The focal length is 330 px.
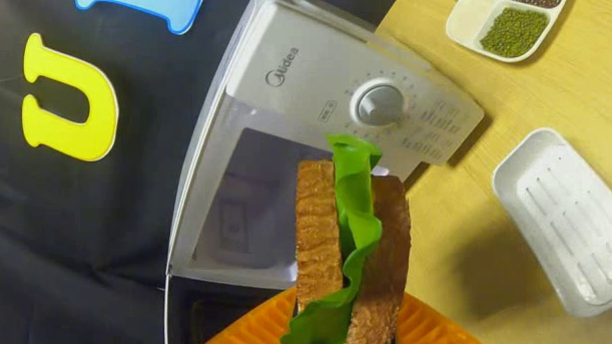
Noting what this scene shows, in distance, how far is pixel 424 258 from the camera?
325 mm

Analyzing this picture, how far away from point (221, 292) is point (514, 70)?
47.7 centimetres

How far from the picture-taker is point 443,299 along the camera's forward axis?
0.282 metres

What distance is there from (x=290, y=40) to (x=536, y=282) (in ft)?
0.931

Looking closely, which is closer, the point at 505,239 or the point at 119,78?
the point at 505,239

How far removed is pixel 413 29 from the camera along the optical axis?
427 mm

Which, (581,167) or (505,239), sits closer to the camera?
(581,167)

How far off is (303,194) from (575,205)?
0.208 meters

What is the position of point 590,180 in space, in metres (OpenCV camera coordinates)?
(0.206, 0.011, 0.164)

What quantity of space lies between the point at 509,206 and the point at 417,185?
0.148m

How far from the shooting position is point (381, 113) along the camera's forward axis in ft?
0.794

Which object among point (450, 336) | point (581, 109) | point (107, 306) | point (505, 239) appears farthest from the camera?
point (107, 306)

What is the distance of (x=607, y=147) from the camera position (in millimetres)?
159

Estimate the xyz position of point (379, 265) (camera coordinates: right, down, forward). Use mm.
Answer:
(24, 36, 103)

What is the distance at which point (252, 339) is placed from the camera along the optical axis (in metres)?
0.090

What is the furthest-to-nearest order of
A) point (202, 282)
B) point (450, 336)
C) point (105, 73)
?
point (105, 73) > point (202, 282) > point (450, 336)

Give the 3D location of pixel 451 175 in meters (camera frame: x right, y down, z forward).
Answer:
(0.155, 0.005, 0.318)

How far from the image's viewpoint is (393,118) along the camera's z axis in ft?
0.812

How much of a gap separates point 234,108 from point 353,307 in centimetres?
21.2

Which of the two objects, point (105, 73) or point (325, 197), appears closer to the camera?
point (325, 197)

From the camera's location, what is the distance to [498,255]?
0.239 meters

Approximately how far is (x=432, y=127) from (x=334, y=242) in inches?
8.24

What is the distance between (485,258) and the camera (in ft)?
0.824
